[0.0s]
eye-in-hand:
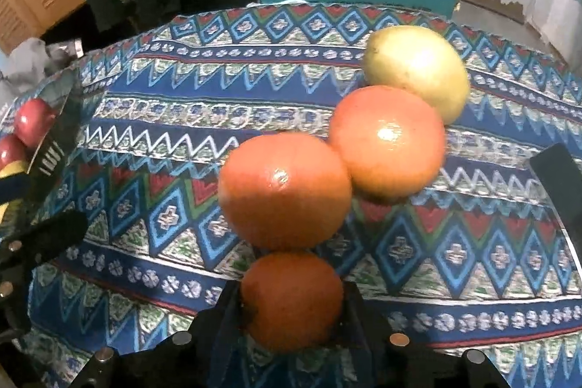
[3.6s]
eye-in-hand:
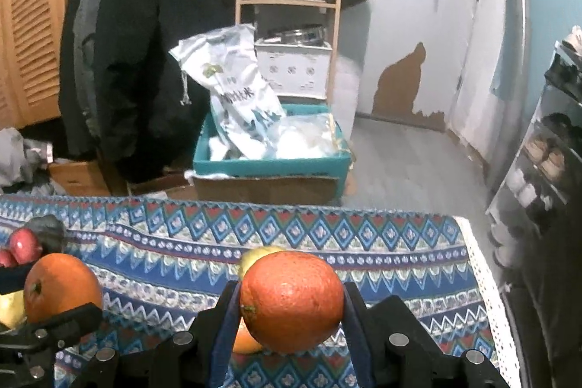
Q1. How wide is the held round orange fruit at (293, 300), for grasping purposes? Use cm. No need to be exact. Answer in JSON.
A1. {"answer_cm": 4}

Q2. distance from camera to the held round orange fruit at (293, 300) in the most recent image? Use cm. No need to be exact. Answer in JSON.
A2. {"answer_cm": 9}

